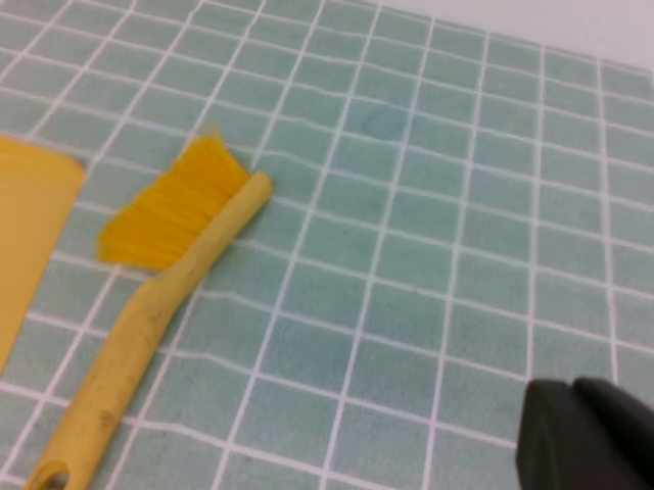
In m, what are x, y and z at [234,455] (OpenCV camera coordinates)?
(-0.043, 0.095, 0.299)

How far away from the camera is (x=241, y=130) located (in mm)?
439

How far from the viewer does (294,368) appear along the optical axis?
1.089 feet

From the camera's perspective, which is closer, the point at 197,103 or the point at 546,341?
the point at 546,341

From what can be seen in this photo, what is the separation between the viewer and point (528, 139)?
1.549ft

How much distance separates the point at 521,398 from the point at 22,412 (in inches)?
10.02

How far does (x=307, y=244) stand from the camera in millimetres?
384

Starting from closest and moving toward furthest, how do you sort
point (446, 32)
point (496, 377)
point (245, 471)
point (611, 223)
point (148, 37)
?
point (245, 471) < point (496, 377) < point (611, 223) < point (148, 37) < point (446, 32)

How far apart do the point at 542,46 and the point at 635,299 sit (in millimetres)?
263

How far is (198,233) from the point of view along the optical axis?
36.0 centimetres

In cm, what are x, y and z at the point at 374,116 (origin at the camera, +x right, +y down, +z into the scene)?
(3.7, -10.6, 46.5)

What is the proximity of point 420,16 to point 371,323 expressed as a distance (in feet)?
1.061

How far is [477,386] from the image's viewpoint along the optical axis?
1.117ft

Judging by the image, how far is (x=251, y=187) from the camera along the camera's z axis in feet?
1.259

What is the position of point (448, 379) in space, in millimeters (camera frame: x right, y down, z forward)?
(68, 66, 340)

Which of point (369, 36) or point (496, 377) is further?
point (369, 36)

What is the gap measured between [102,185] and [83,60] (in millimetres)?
127

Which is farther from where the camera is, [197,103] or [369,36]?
[369,36]

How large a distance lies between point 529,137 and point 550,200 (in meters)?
0.064

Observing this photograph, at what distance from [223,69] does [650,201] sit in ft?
1.077

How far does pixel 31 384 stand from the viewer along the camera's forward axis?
30.9cm

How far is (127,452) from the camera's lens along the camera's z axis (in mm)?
293

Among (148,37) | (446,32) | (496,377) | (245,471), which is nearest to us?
(245,471)
